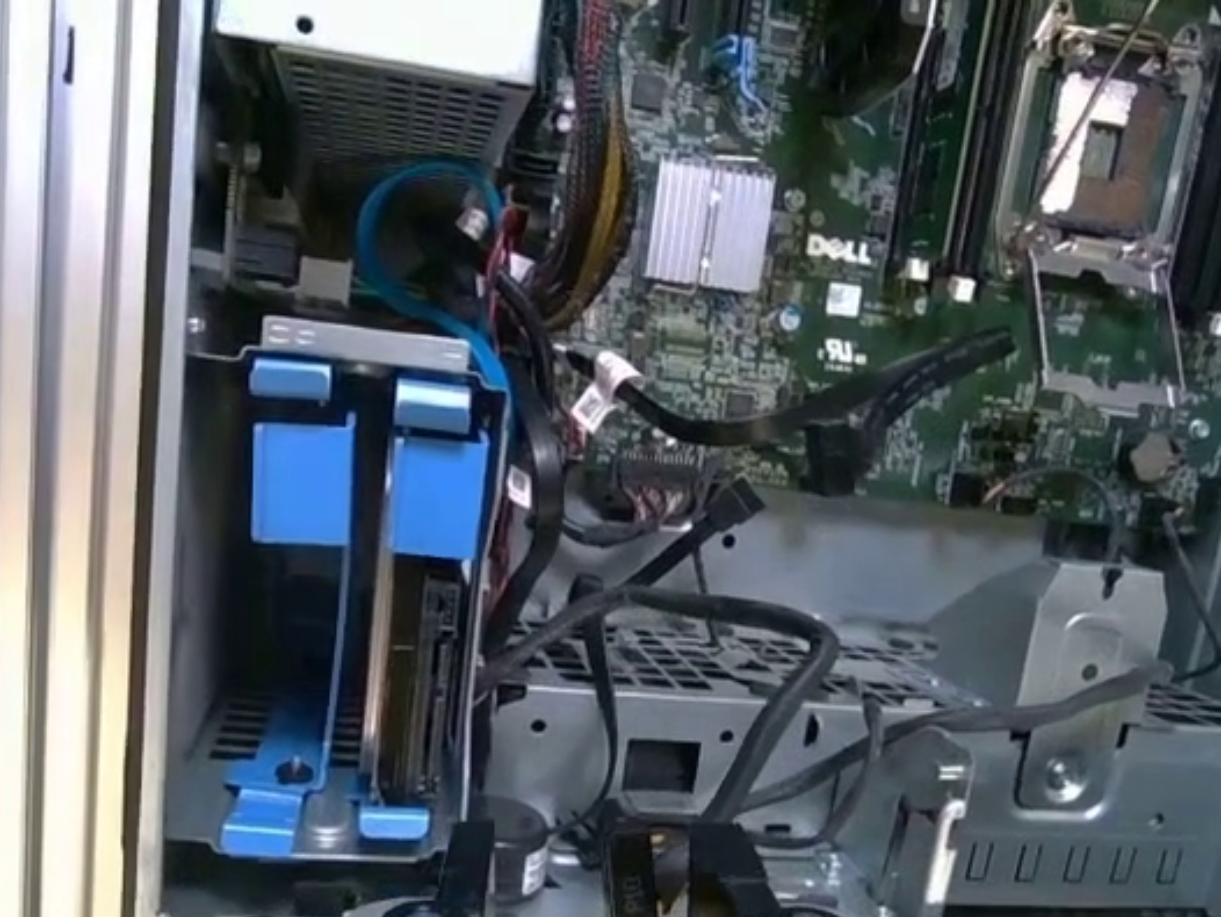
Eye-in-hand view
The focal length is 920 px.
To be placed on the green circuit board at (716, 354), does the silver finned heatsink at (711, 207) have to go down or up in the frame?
down
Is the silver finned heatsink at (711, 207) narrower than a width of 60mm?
yes
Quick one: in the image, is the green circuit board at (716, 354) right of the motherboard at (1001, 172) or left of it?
left
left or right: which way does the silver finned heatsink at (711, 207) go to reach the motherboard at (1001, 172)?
right
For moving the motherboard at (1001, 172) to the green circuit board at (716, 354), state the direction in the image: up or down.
down
